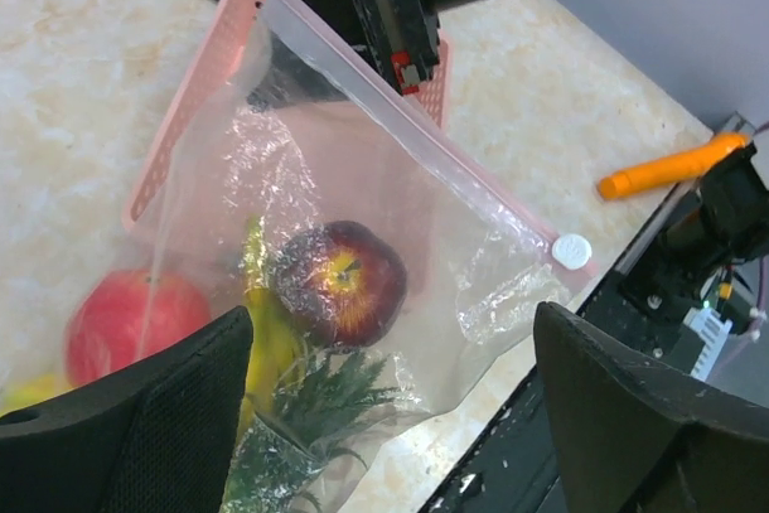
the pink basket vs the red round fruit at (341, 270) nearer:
The red round fruit.
